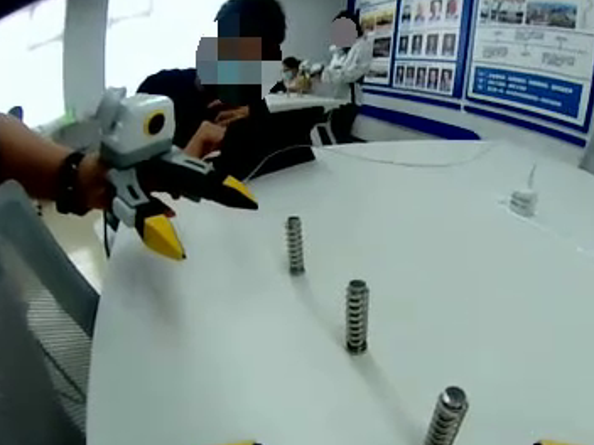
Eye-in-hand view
The range from the camera to the point at x=459, y=194 is 55.2 cm.
Seen from the camera, the point at x=441, y=81 lies at a depth of 286.6 cm.
In this image, the depth of the point at x=480, y=278 is roughly 31.8 cm.
